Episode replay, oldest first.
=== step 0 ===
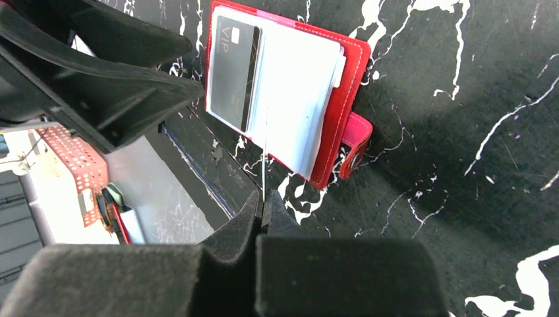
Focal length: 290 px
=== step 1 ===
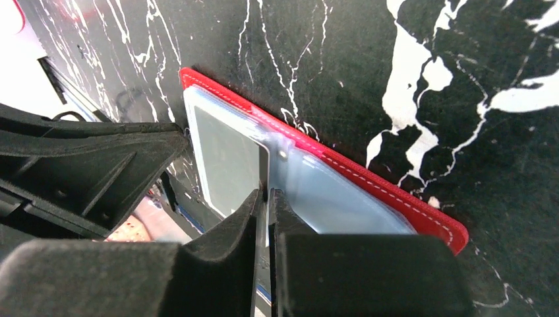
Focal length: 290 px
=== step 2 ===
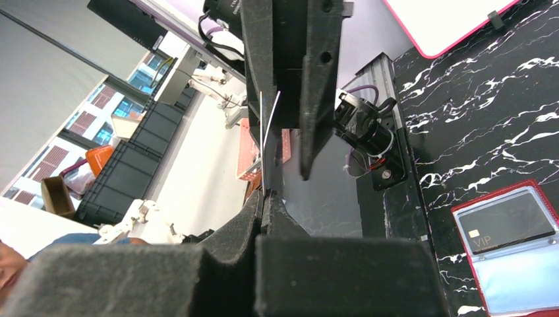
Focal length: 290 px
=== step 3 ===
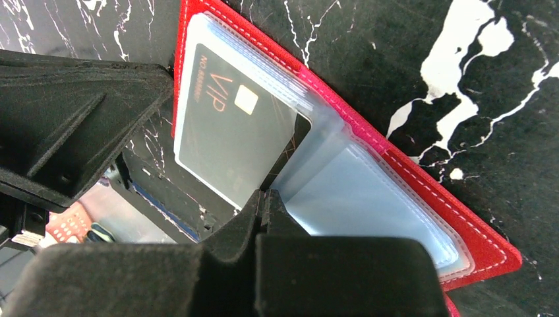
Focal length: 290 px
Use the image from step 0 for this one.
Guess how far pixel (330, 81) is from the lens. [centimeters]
17 centimeters from the camera.
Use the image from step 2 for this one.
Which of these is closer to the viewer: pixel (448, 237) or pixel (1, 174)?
pixel (448, 237)
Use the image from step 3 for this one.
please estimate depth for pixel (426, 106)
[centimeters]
It's roughly 9 centimeters from the lens.
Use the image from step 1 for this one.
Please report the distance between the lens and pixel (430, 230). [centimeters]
I'd estimate 10 centimeters.
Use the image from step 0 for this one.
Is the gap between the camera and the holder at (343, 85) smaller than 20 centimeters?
Yes.
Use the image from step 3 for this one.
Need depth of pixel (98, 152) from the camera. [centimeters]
Its depth is about 15 centimeters.
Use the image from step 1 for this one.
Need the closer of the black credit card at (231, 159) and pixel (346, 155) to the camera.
Should be pixel (346, 155).
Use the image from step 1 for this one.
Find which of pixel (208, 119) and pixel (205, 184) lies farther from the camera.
Pixel (205, 184).
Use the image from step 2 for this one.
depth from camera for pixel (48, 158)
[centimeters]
Somewhere near 226 centimeters.
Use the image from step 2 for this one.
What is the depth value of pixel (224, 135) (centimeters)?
Maybe 287 centimeters.
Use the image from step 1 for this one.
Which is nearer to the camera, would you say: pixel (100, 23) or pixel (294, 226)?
The nearer one is pixel (294, 226).
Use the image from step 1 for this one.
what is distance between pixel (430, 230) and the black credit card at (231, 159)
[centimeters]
Close to 10 centimeters.
